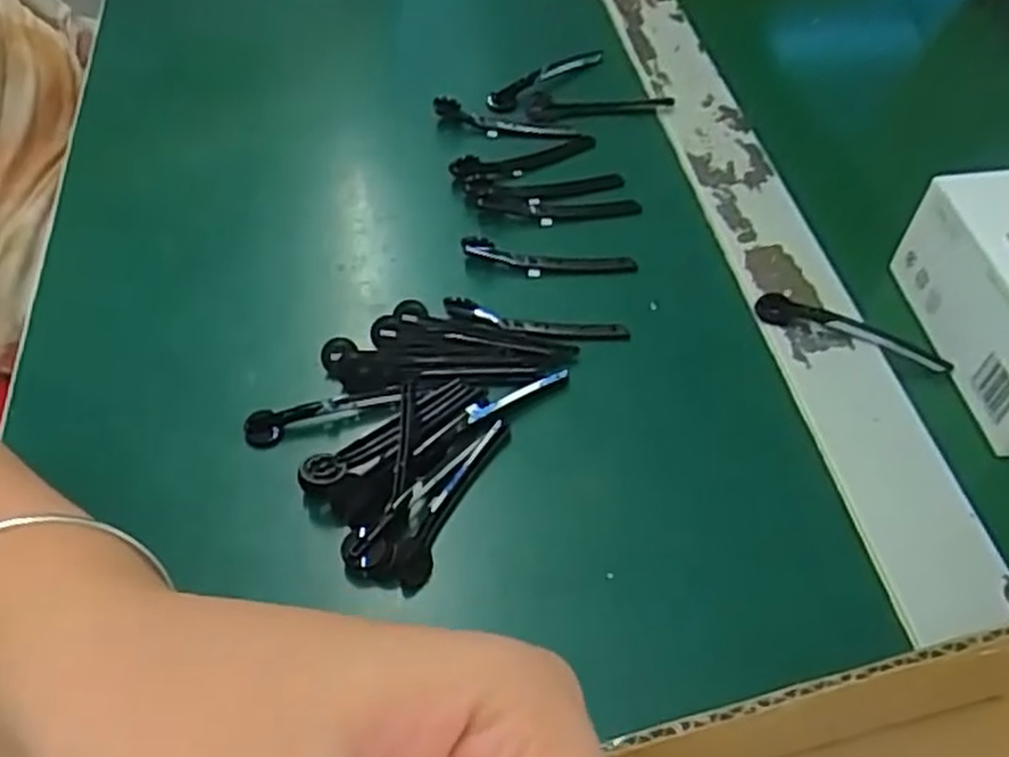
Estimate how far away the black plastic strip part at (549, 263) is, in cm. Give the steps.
Endpoints: (461, 250), (635, 272)
Physical size: about 7.4 cm
Apparent size = sqrt((635 - 461)^2 + (272 - 250)^2) = 175 px
Focal length: about 830 px
Depth = focal length * physical size / apparent size = 830 * 7.4 / 175 = 35.1 cm
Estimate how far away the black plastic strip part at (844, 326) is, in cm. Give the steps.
Endpoints: (754, 307), (953, 365)
Physical size: about 8.0 cm
Apparent size = sqrt((953 - 754)^2 + (365 - 307)^2) = 207 px
Depth = focal length * physical size / apparent size = 830 * 8.0 / 207 = 32.1 cm
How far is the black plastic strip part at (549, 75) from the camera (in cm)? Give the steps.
Endpoints: (488, 110), (601, 51)
Physical size: about 6.6 cm
Apparent size = sqrt((601 - 488)^2 + (110 - 51)^2) = 127 px
Depth = focal length * physical size / apparent size = 830 * 6.6 / 127 = 43.1 cm
